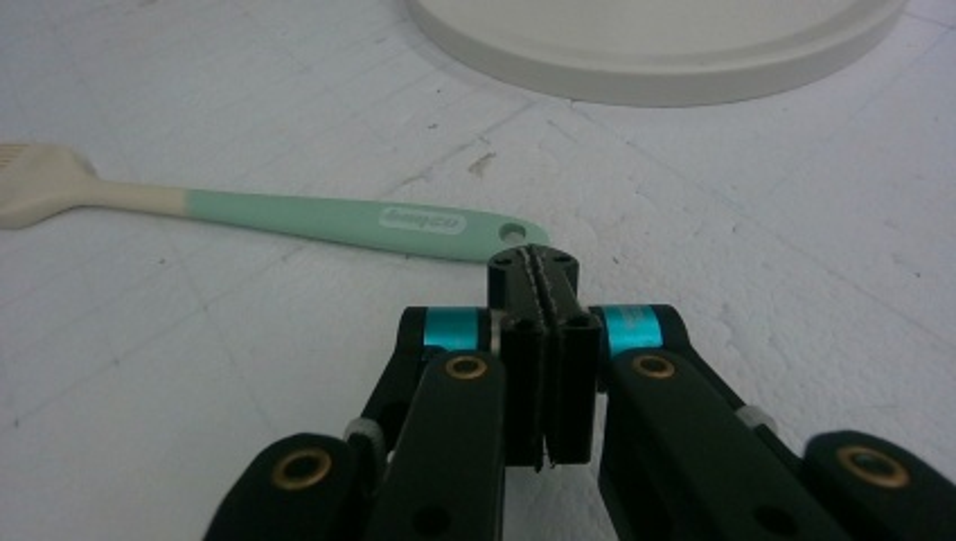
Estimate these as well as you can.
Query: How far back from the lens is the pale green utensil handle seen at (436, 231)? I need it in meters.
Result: 0.132 meters.
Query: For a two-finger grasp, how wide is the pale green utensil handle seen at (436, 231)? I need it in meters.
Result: 0.013 meters.
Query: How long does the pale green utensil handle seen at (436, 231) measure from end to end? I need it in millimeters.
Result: 109 millimeters.
